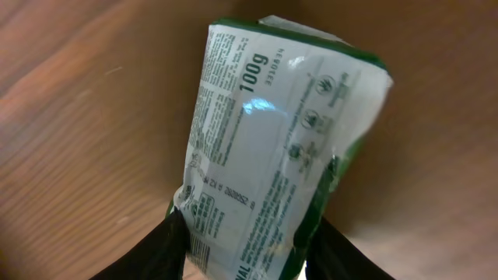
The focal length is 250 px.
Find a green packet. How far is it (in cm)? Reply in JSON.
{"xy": [292, 88], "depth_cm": 6.6}
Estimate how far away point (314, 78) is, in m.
0.064
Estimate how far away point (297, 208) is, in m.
0.070
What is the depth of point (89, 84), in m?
0.126
